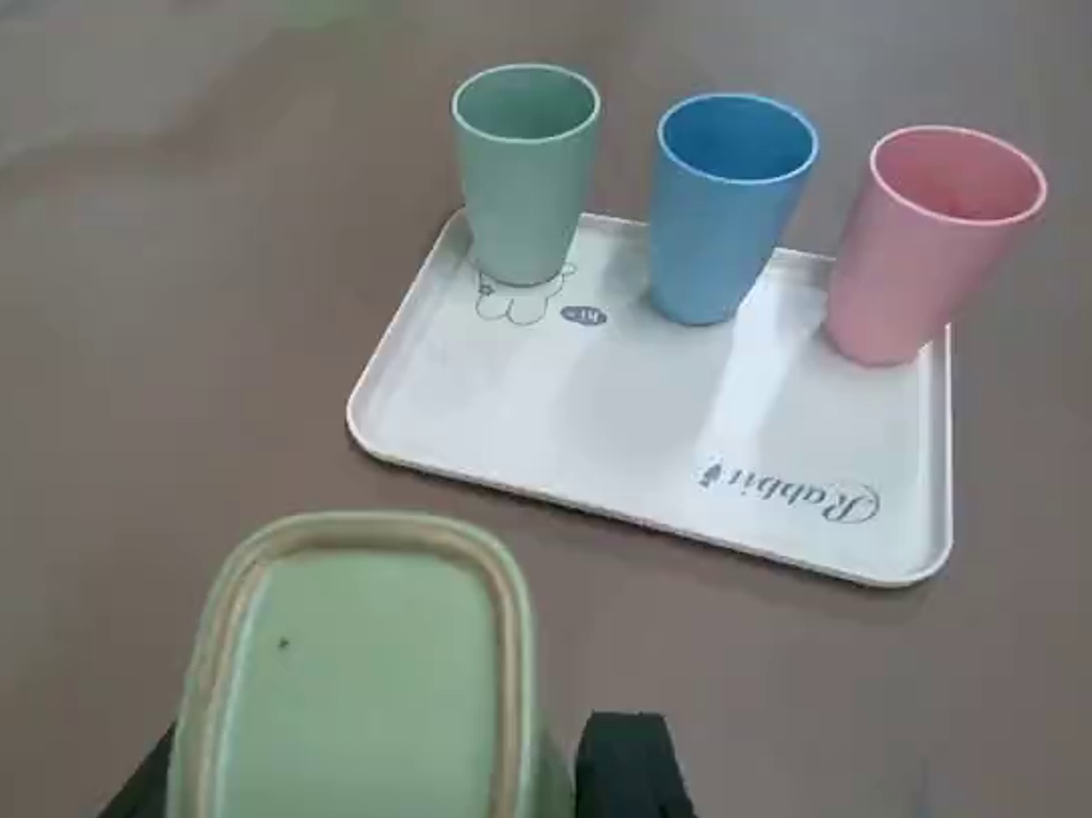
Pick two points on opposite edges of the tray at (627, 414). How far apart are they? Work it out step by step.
Physical size: about 31.0 cm
Edges: (400, 306), (952, 448)
Size in the image = sqrt((952 - 400)^2 + (448 - 306)^2) = 570 px
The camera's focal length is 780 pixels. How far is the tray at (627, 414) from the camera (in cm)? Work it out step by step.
Depth = focal length * physical size / size in the image = 780 * 31.0 / 570 = 42.4 cm
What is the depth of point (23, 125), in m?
0.611
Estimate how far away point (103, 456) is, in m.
0.421
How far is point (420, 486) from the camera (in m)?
0.402
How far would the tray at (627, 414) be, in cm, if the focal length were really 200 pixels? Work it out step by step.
Depth = focal length * physical size / size in the image = 200 * 31.0 / 570 = 10.9 cm
